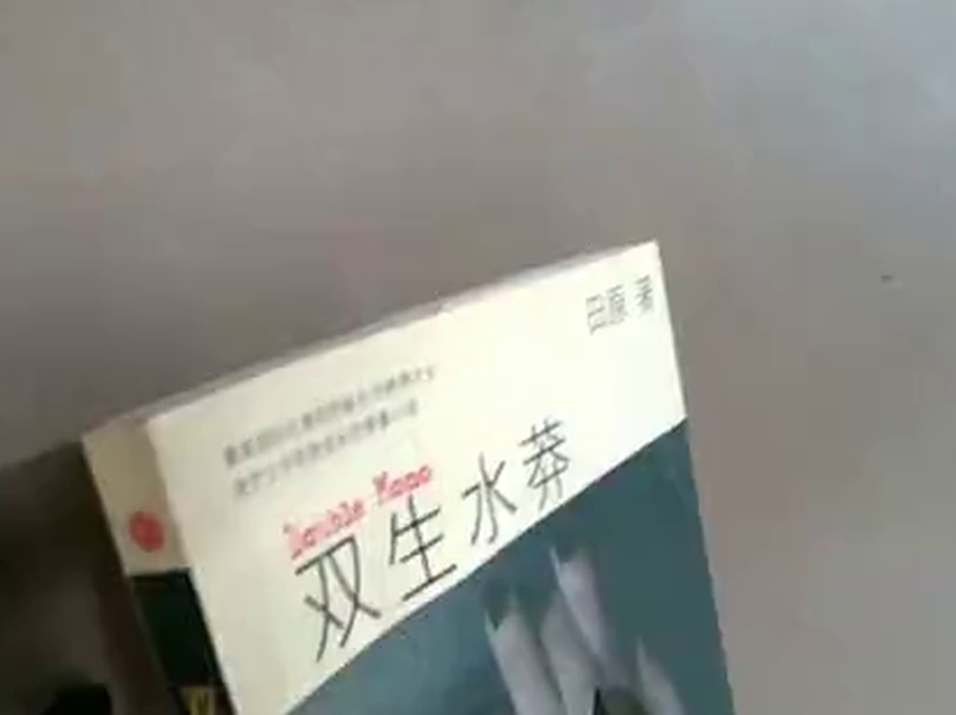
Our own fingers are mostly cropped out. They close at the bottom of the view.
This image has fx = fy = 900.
Input: how far is the book near <457, 616> off the gripper centerline, left or right? Reply in plain English.
Output: 1.8 centimeters to the right.
Input: The book near <457, 616> — how far ahead of the fingertips along the approach axis? Reply in plain English.
Output: About 1.7 centimeters along the axis.
Input: Vertically, in the tool's frame, how far is it from the tool tip's line to the book near <457, 616>? Reply in plain English.
Output: 1.1 centimeters up relative to the gripper axis.
